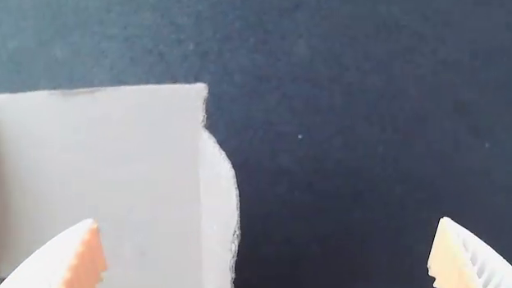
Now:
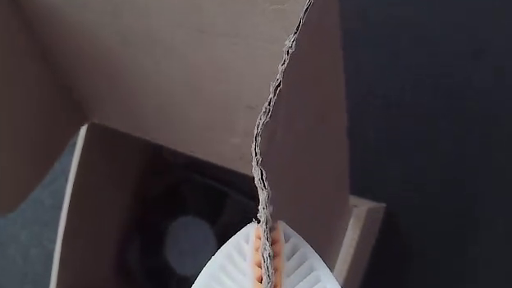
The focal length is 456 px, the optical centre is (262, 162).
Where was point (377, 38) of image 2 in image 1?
[257, 190]
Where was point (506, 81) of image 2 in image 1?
[386, 222]
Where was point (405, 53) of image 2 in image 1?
[285, 205]
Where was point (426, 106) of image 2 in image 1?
[304, 254]
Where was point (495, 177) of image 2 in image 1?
out of view
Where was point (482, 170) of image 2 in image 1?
out of view
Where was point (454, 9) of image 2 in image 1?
[335, 154]
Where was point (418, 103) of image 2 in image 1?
[297, 252]
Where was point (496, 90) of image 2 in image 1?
[375, 232]
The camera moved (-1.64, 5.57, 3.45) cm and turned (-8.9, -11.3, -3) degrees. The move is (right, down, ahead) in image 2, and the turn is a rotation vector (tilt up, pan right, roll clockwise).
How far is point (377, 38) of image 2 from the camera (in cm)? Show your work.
Same point in image 1: (257, 190)
Lens distortion: too large to triangulate
Depth by eye ≈ 28.9 cm
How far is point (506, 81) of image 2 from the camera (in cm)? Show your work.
Same point in image 1: (386, 222)
Lens distortion: too large to triangulate
Depth by eye ≈ 25.2 cm
